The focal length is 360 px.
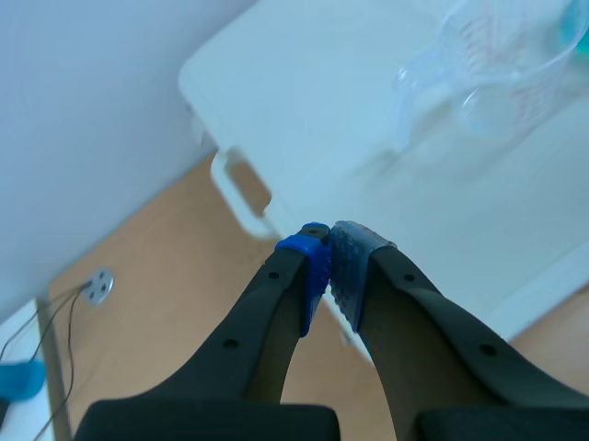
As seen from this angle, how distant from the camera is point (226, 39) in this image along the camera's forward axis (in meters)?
0.536

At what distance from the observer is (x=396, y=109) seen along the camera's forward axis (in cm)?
36.9

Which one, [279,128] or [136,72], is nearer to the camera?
[279,128]

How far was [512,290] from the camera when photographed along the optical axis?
0.857 ft

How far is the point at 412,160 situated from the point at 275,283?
0.281 metres

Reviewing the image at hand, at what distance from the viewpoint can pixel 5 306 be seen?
0.757 metres

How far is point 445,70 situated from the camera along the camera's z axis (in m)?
0.370

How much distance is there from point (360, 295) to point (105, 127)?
660mm

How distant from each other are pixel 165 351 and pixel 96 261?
29.1cm

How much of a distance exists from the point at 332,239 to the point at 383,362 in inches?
1.76

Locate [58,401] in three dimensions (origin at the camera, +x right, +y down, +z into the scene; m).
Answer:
(-0.421, 0.307, 0.631)

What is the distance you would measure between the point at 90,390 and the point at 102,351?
0.217 ft

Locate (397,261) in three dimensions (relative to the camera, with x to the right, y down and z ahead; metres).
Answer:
(0.027, 0.009, 0.099)

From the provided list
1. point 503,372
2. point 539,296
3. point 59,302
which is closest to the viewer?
point 503,372

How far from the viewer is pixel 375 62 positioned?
1.338 ft

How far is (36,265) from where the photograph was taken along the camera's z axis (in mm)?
734

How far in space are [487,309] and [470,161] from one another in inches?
5.13

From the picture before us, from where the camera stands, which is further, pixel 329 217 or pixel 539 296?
pixel 329 217

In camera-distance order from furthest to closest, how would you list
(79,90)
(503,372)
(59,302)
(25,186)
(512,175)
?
(59,302)
(25,186)
(79,90)
(512,175)
(503,372)

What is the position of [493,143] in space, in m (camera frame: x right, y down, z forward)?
(0.172, -0.073, 0.314)

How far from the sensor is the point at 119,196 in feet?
2.412

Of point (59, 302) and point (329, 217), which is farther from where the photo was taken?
point (59, 302)

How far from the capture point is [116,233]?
0.773 m
